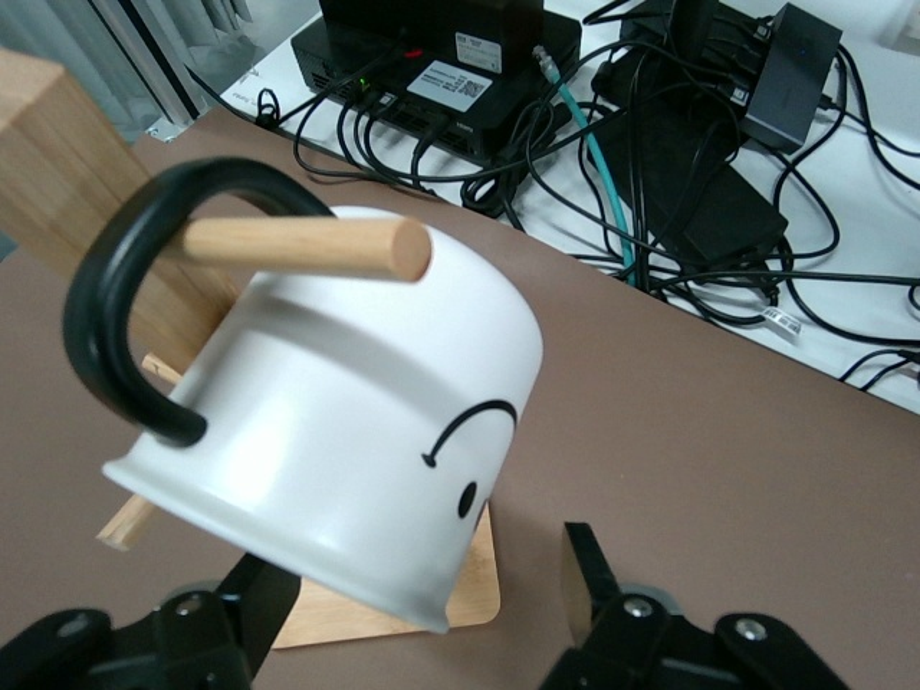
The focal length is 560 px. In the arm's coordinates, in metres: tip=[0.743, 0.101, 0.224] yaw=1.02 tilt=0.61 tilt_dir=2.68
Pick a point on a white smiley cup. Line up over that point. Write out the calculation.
White smiley cup: at (361, 433)
Where the gripper would land: (429, 561)
Offset right in the picture: about -0.007 m
Offset up in the picture: about 0.018 m
Picture right, in the arm's axes = (cos(yaw), sin(yaw)) = (cos(1.02), sin(1.02)) = (0.523, 0.852)
Picture up, in the arm's axes = (-sin(yaw), cos(yaw)) = (-0.852, 0.523)
Move = offset right * picture right + offset up * picture up = -0.007 * (0.523, 0.852) + 0.018 * (-0.852, 0.523) = (-0.019, 0.003) m
New position = tip + move = (0.743, 0.101) + (-0.019, 0.003) = (0.724, 0.104) m
Distance to move = sqrt((-0.019)^2 + 0.003^2) = 0.019 m
Lined up before moving (within 0.02 m)? 0.019 < 0.02, so yes
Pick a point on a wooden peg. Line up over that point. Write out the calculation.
Wooden peg: at (309, 245)
Where the gripper would land: (429, 561)
Offset right in the picture: about -0.007 m
Offset up in the picture: about 0.032 m
Picture right, in the arm's axes = (cos(yaw), sin(yaw)) = (cos(1.02), sin(1.02)) = (0.523, 0.852)
Picture up, in the arm's axes = (-sin(yaw), cos(yaw)) = (-0.852, 0.523)
Move = offset right * picture right + offset up * picture up = -0.007 * (0.523, 0.852) + 0.032 * (-0.852, 0.523) = (-0.031, 0.011) m
New position = tip + move = (0.743, 0.101) + (-0.031, 0.011) = (0.712, 0.112) m
Distance to move = sqrt((-0.031)^2 + 0.011^2) = 0.033 m
Lined up before moving (within 0.02 m)? 0.033 >= 0.02, so no
